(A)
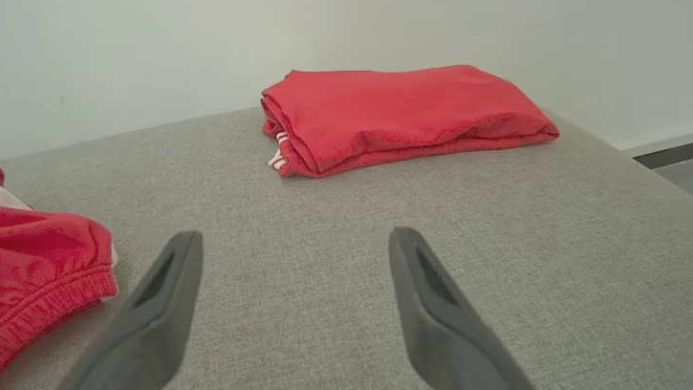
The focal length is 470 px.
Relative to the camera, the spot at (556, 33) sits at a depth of 71.8 cm.
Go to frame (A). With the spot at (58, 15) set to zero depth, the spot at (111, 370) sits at -45.7 cm.
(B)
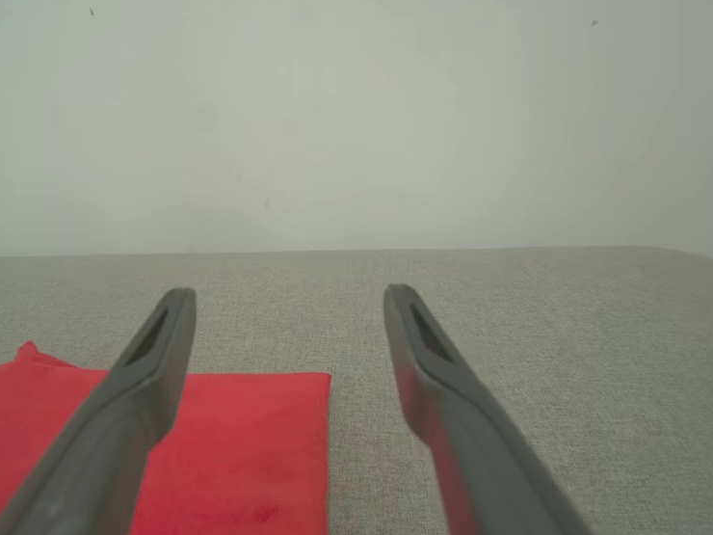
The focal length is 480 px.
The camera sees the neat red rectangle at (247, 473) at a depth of 21.4 cm.
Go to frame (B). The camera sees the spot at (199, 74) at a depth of 56.2 cm.
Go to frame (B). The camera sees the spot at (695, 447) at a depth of 26.1 cm.
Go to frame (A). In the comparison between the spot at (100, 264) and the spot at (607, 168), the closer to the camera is the spot at (100, 264).
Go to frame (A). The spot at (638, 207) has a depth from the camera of 29.9 cm.
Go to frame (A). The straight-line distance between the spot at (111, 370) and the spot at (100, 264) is 17.7 cm.
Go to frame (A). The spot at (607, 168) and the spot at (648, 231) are 7.2 cm apart.
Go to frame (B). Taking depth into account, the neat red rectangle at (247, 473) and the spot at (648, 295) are 35.1 cm apart.
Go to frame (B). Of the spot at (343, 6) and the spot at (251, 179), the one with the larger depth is the spot at (251, 179).
